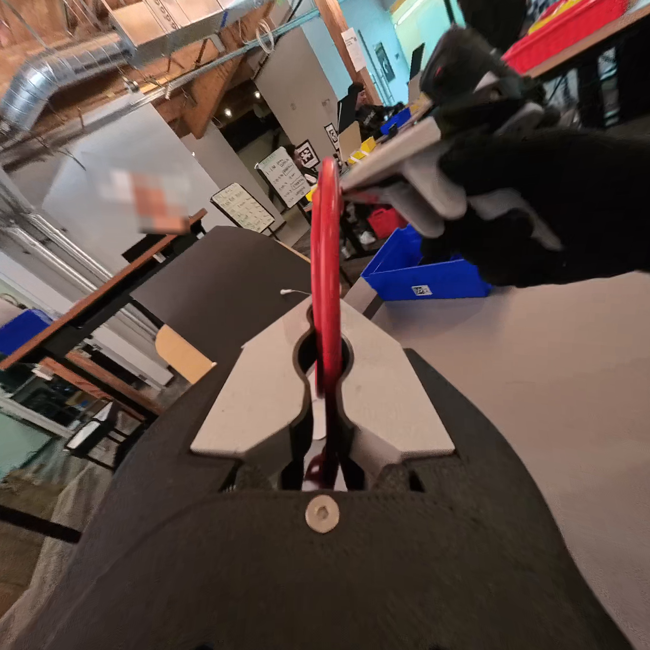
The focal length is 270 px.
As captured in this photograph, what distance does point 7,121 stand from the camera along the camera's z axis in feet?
7.683

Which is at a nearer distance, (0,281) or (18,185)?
(0,281)

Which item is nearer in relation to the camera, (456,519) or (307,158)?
(456,519)

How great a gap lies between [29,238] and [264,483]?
4.691 m

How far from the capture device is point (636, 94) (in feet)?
5.820

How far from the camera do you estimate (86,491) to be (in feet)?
9.185

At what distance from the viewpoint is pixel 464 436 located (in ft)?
0.219

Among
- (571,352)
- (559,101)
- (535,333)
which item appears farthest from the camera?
(559,101)

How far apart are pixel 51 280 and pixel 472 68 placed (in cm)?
468.8

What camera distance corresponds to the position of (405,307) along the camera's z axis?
66.9 cm

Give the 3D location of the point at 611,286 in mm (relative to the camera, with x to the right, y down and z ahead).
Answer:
(428, -58, 407)

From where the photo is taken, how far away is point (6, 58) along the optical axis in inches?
105.50

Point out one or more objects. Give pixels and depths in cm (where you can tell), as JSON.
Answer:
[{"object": "grey counter", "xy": [527, 369], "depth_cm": 39.3}, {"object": "coiled red ethernet cord", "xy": [325, 246]}, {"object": "blue bin", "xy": [422, 278], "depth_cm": 58.6}]

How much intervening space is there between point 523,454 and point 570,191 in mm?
296

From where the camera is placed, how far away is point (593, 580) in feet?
0.770

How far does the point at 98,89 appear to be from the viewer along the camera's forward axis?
10.112 feet

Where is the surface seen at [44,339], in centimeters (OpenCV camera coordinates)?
(-128.5, 6.4, 124.9)

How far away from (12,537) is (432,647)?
3991 millimetres
